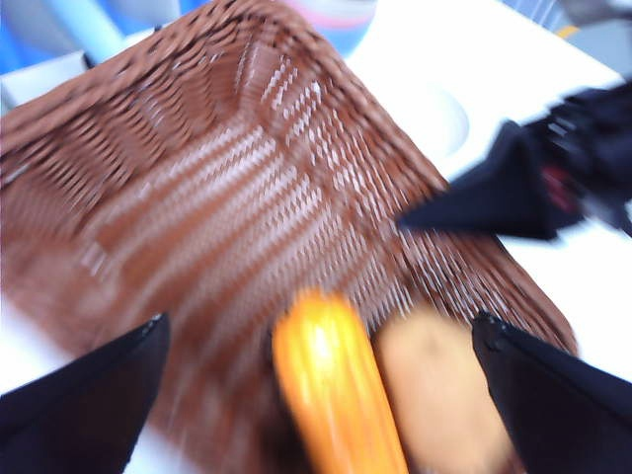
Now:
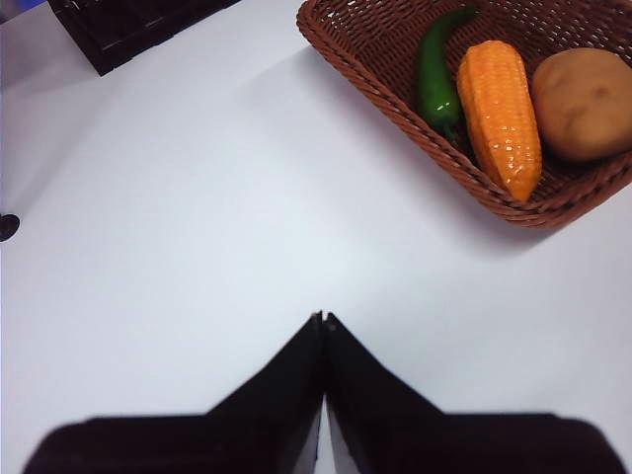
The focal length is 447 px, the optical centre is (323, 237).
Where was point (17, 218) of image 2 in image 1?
out of view
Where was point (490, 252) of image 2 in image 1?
out of view
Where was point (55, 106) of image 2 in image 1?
out of view
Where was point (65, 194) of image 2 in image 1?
out of view
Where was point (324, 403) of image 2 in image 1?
on the gripper
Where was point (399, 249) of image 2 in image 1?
out of view
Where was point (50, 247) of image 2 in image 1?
out of view
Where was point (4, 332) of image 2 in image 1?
out of view
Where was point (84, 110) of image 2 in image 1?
out of view
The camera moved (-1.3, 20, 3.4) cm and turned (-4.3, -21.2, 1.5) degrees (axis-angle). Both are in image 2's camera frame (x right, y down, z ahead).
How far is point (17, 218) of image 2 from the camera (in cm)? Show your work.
In image 1: out of view, so can't triangulate
Estimated depth ≈ 42.9 cm
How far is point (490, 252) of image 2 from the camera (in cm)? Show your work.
In image 1: out of view, so can't triangulate
Estimated depth ≈ 32.0 cm
